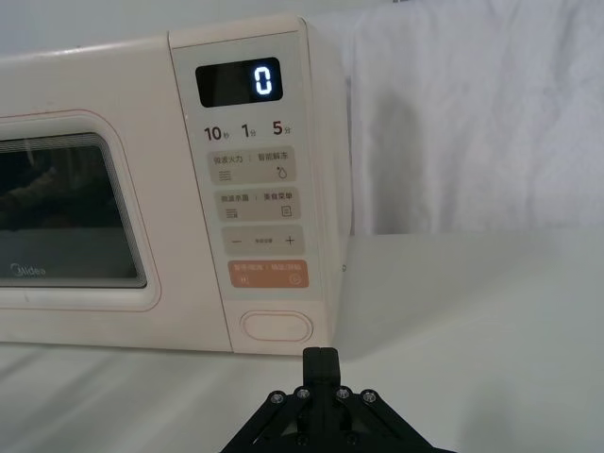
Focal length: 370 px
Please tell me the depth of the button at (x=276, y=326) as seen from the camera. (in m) Around 0.288 meters.
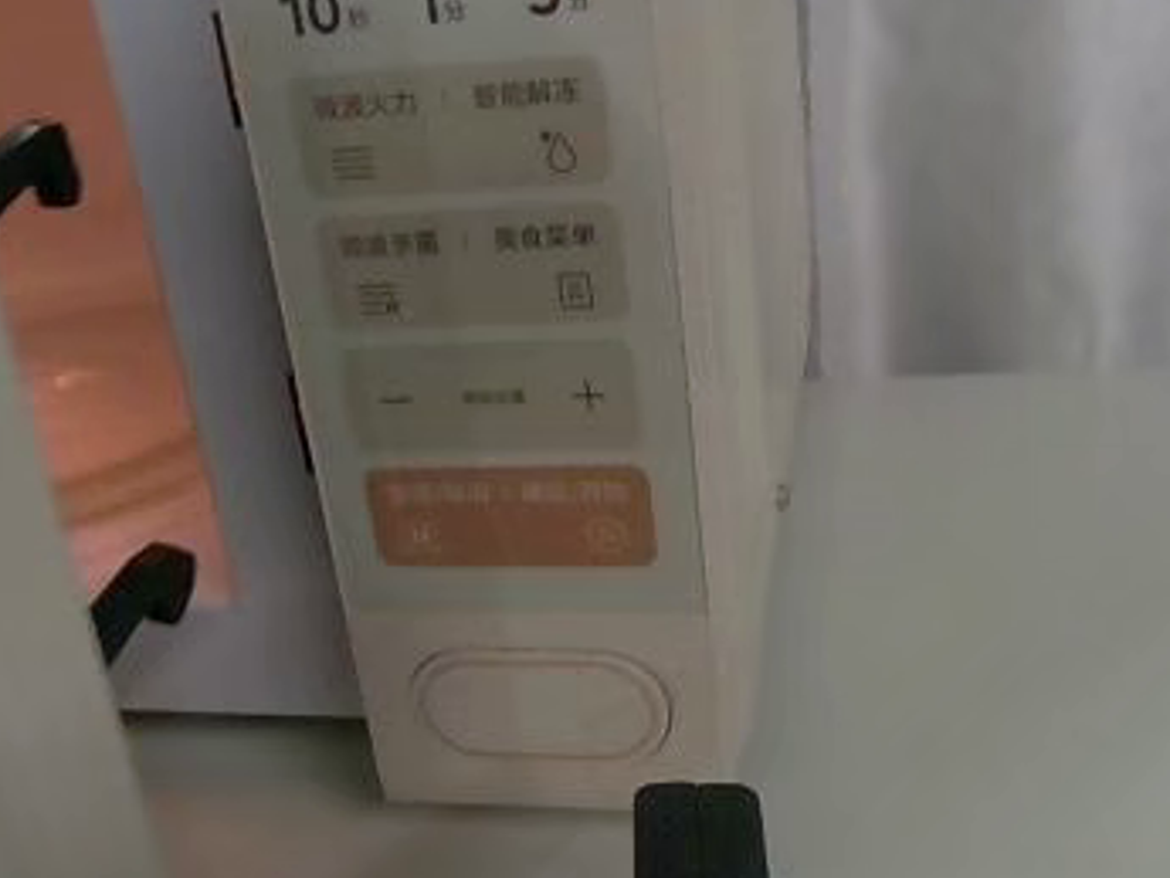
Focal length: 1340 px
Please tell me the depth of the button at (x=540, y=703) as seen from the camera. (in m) Around 0.288 meters.
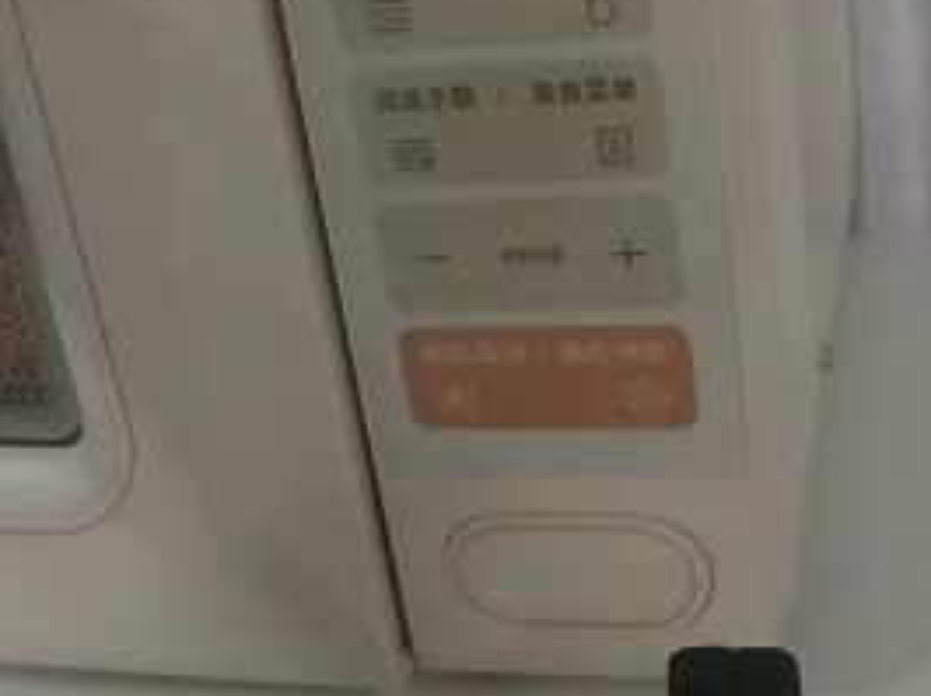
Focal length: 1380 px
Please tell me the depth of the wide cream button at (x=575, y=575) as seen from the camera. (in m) Around 0.290 meters.
